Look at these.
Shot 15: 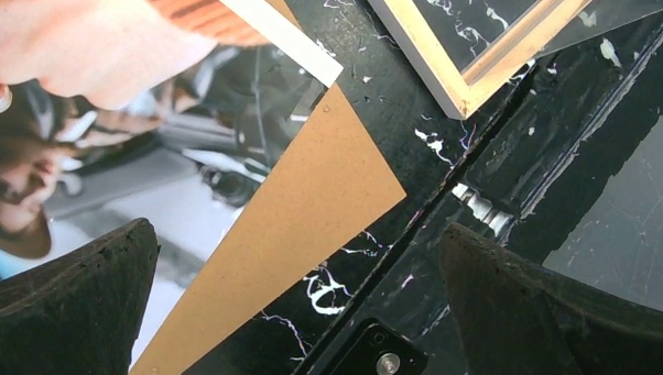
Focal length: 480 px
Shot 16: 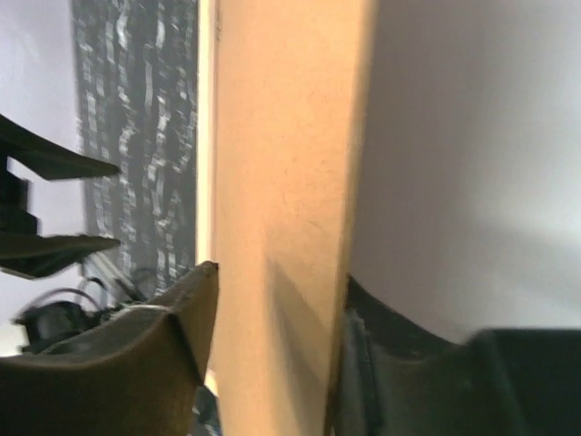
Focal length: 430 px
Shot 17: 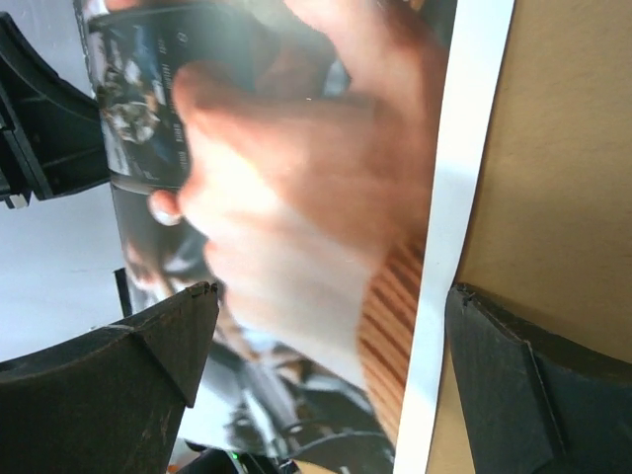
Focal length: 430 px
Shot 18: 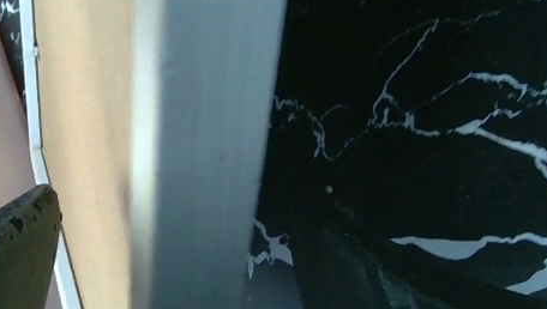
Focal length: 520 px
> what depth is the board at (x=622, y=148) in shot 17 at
Roughly 3.8 inches from the viewpoint.
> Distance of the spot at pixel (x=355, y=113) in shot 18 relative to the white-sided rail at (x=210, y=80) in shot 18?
Roughly 4.5 inches in a straight line.
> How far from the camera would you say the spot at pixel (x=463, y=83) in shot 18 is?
Roughly 6.3 inches.
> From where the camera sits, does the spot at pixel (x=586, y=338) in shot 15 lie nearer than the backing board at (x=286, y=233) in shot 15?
Yes.
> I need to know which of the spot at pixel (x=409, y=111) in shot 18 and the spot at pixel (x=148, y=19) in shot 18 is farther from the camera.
Farther: the spot at pixel (x=409, y=111) in shot 18
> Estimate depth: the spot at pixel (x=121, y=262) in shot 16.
That's 26.6 inches.
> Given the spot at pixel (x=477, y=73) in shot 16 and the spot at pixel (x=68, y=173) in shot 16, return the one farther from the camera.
The spot at pixel (x=68, y=173) in shot 16, by depth.
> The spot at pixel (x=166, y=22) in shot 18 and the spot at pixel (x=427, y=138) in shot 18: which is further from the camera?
Looks like the spot at pixel (x=427, y=138) in shot 18.
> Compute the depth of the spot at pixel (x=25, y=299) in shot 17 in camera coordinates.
The depth is 20.3 inches.
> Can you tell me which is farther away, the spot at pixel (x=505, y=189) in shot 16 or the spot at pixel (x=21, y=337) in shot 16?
The spot at pixel (x=21, y=337) in shot 16, it's more distant.
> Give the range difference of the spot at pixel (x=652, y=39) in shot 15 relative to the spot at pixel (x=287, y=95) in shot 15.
That's about 3.8 inches.
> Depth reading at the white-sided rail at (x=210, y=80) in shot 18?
It's 3.2 inches away.
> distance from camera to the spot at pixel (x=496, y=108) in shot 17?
Maybe 4.6 inches.
